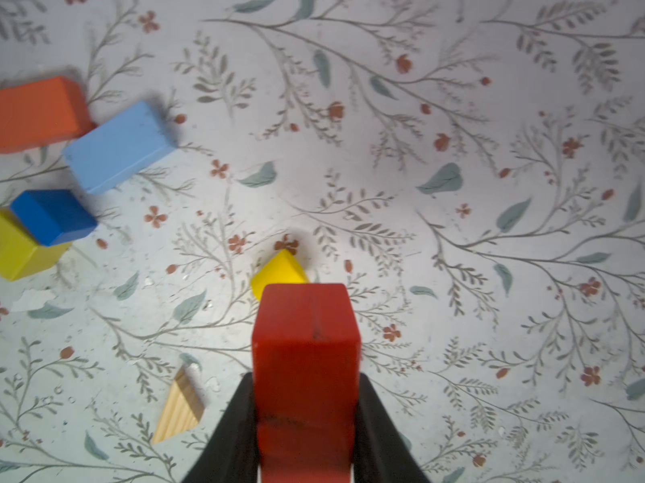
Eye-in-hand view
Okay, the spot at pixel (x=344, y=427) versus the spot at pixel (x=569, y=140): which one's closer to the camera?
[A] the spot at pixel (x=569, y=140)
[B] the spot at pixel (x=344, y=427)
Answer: B
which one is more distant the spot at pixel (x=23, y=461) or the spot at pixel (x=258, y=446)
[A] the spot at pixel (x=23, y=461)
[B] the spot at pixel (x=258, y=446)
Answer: A
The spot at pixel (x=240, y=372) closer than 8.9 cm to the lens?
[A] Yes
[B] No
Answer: B
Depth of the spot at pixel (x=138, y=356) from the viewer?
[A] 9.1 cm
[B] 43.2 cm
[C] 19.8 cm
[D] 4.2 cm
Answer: C
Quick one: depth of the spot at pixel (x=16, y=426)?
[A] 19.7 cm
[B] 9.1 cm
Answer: A
